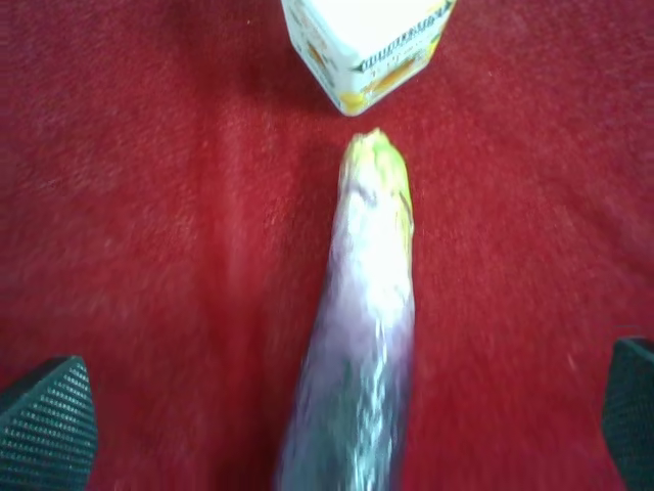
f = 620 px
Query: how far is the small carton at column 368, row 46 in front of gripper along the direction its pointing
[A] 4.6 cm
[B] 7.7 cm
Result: [B] 7.7 cm
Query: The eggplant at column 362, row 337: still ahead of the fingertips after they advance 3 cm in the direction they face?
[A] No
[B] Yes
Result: [B] Yes
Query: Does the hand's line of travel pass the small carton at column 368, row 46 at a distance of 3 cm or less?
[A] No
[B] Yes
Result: [A] No
